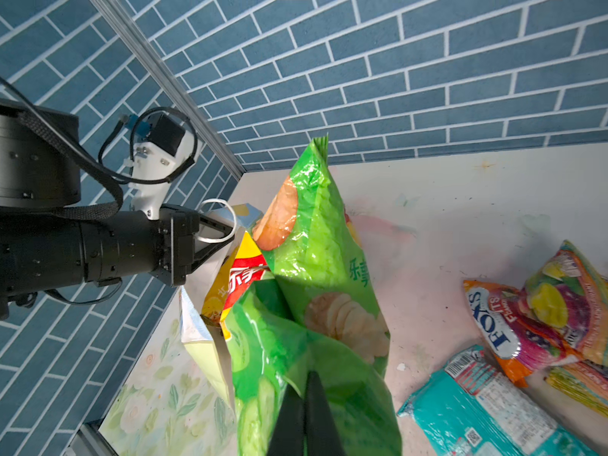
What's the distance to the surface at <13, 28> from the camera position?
approx. 45.9 centimeters
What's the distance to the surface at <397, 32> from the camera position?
approx. 42.5 centimeters
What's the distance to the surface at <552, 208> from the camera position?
approx. 39.9 centimeters
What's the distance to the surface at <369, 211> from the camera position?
approx. 54.4 centimeters
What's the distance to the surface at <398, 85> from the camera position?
approx. 49.0 centimeters
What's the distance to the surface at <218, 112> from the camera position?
approx. 72.2 centimeters
